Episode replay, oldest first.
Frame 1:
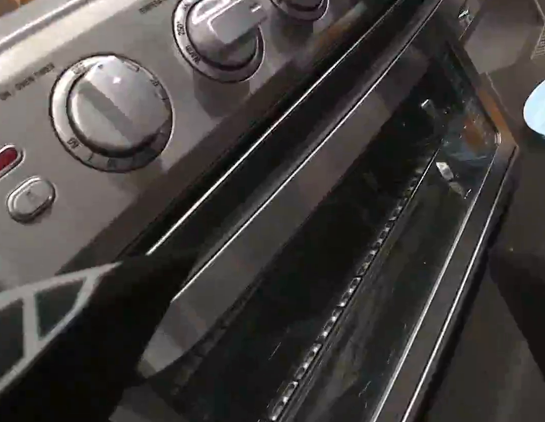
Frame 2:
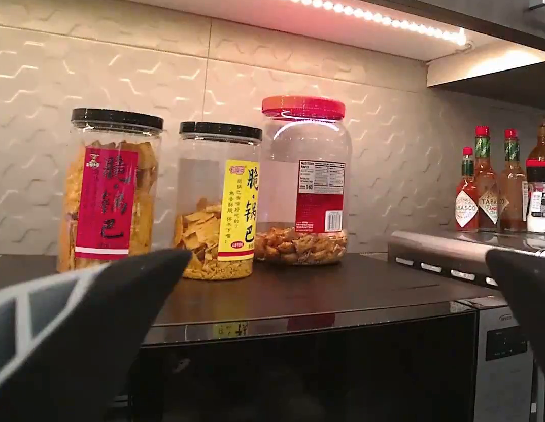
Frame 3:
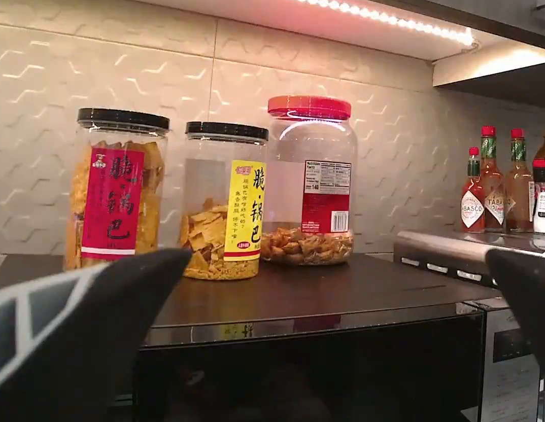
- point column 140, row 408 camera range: 13 in.
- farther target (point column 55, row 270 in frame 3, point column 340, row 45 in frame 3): Point column 340, row 45 in frame 3.
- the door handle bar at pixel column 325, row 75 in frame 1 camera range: 11 in.
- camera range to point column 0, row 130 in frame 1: 7 in.
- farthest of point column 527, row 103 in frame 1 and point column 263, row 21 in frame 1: Point column 527, row 103 in frame 1.
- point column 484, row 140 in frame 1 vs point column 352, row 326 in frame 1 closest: Point column 352, row 326 in frame 1.
